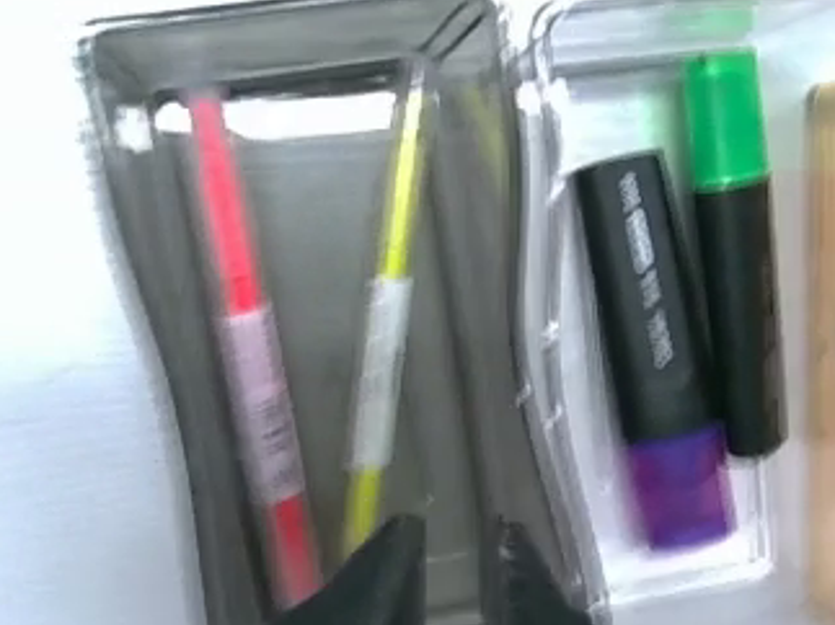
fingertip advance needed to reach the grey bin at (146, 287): 3.9 in
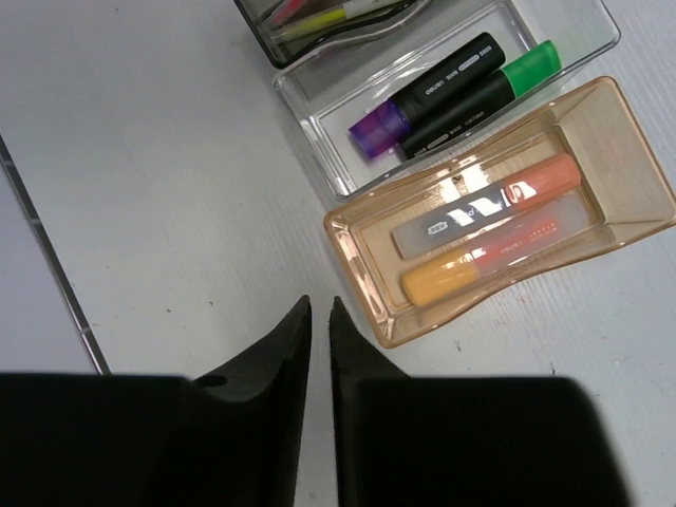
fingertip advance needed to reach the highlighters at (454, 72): 6.7 in
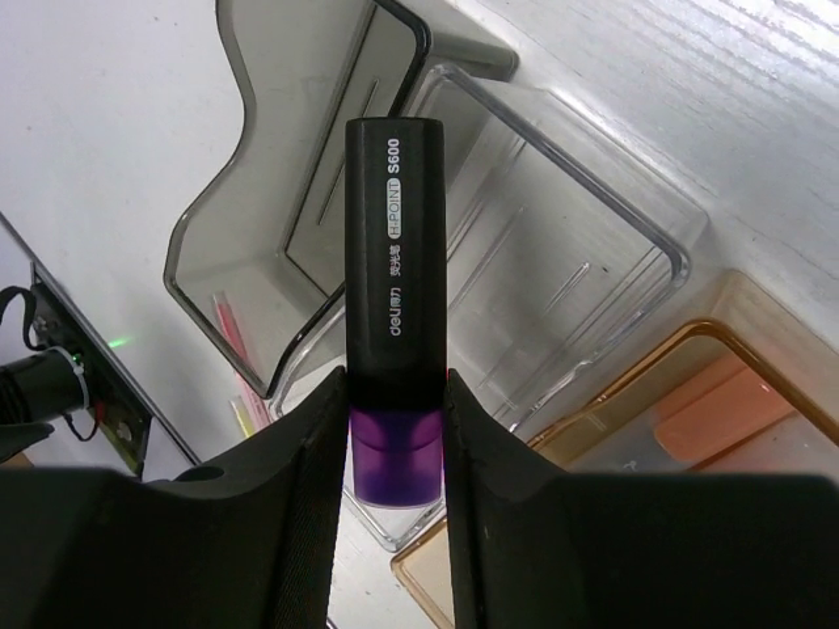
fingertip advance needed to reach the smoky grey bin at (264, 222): 4.8 in
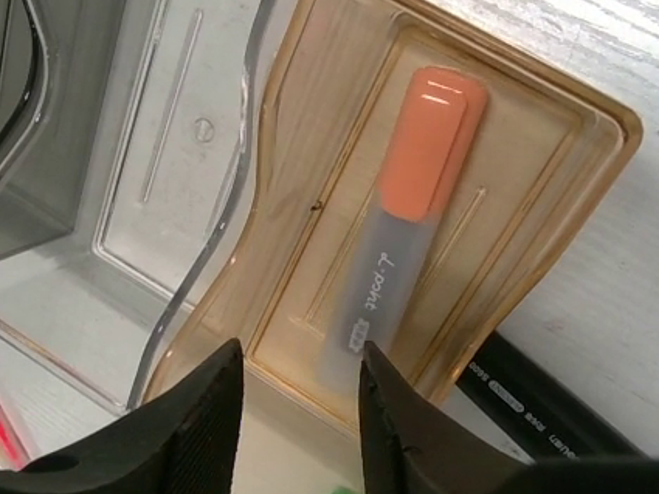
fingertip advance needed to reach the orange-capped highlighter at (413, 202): 2.3 in
